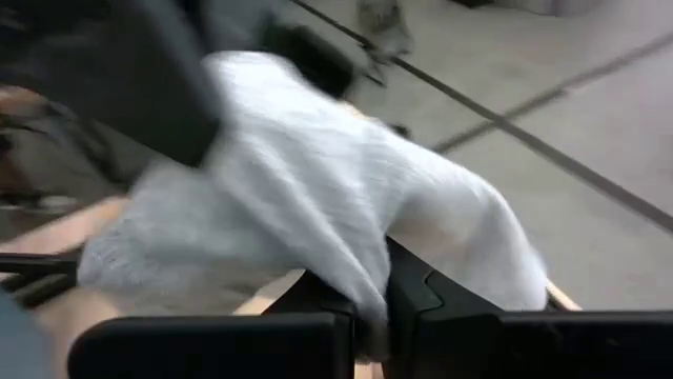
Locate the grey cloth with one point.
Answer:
[362, 279]

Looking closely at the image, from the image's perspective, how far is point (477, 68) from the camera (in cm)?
233.7

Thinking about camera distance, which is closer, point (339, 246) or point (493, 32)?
point (339, 246)

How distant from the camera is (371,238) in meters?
0.081

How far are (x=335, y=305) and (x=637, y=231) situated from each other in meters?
1.753

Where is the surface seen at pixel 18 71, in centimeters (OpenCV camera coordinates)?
(-7.9, -2.9, 8.4)

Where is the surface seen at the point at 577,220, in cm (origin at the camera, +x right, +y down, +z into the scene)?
(101.1, 13.5, 141.5)

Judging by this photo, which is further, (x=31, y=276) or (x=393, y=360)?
(x=31, y=276)

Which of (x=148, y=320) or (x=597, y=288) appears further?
(x=597, y=288)

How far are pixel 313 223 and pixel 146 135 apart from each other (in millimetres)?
40

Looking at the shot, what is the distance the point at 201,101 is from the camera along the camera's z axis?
0.218ft

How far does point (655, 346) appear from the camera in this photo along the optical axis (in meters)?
0.035

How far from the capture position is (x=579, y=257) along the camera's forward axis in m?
1.306

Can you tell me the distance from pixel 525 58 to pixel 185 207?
2.765 meters

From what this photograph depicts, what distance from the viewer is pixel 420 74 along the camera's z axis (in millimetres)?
2408

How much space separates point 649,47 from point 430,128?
61.42 inches

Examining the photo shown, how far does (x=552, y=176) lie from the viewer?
5.225ft

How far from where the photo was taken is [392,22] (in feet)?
7.617
